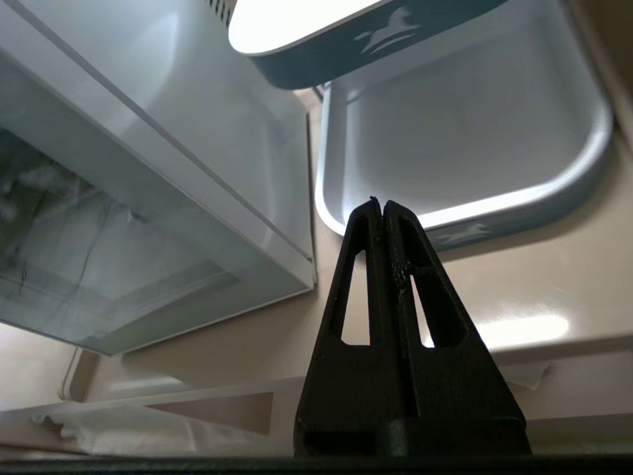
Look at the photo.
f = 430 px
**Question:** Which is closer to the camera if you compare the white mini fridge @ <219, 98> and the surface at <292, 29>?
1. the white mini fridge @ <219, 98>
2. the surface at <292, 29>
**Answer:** 2

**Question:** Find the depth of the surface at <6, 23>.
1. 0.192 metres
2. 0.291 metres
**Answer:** 2

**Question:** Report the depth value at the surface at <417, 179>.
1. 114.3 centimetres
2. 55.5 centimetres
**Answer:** 2

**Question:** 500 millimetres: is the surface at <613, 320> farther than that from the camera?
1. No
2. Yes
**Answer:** 1

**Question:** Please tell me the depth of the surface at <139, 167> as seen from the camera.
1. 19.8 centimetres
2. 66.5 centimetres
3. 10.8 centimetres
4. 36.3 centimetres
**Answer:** 4

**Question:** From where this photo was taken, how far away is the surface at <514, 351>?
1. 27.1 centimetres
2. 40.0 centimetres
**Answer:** 2

